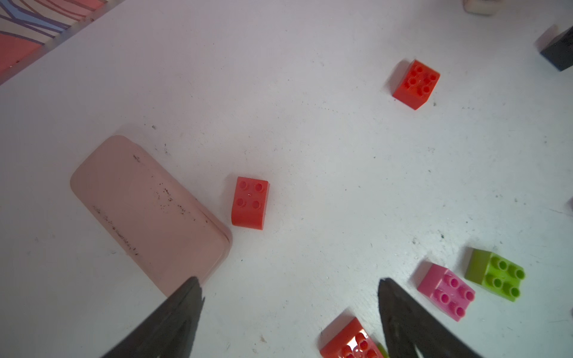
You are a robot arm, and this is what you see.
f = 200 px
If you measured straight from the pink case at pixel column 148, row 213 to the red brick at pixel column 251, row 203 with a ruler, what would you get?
93 millimeters

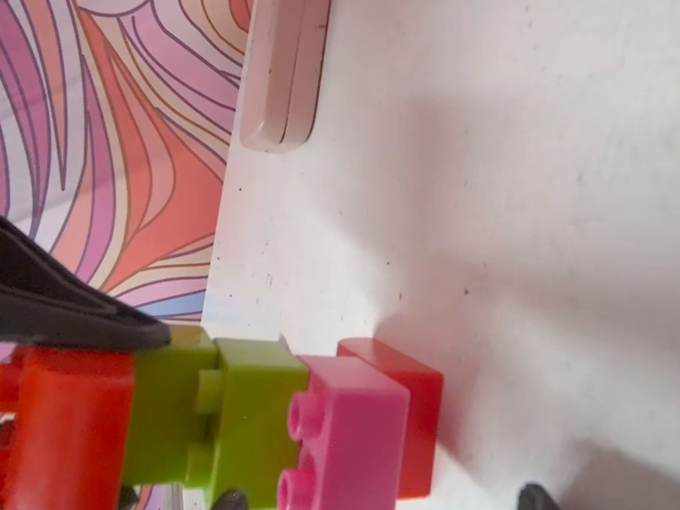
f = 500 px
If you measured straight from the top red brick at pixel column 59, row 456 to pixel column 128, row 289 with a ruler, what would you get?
598 millimeters

